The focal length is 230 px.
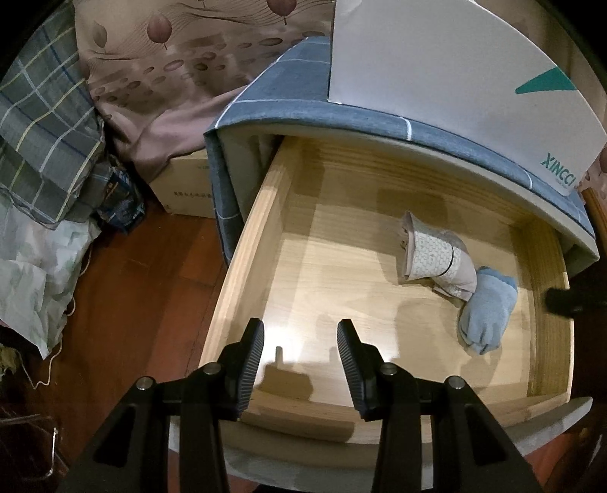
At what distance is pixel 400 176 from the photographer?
0.28m

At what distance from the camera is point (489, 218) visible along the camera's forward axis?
263mm

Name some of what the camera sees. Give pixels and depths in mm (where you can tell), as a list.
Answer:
- wooden drawer (243, 266): 156 mm
- cardboard box (186, 190): 526 mm
- white bag (34, 277)
- patterned curtain (171, 46)
- white box (436, 68)
- light blue roll (488, 315): 171 mm

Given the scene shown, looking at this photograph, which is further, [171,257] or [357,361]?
[171,257]

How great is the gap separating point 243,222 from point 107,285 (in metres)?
0.63

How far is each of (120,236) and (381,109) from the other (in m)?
0.82

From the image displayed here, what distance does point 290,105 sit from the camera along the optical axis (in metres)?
0.13

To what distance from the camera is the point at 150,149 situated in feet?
1.40

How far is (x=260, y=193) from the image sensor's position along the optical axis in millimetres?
183

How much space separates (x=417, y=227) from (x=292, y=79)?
17.8cm

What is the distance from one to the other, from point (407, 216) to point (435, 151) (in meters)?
0.09

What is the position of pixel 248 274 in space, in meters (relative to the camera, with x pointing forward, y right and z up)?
(0.157, -0.035, -0.010)

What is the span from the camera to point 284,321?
0.21m

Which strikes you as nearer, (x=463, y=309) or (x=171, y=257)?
(x=463, y=309)

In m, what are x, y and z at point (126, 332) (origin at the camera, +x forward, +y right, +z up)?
(0.491, -0.480, -0.200)

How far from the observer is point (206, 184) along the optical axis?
496 mm

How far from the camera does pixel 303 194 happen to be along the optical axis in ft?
0.88

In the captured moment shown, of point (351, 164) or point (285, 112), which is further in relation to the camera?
point (351, 164)
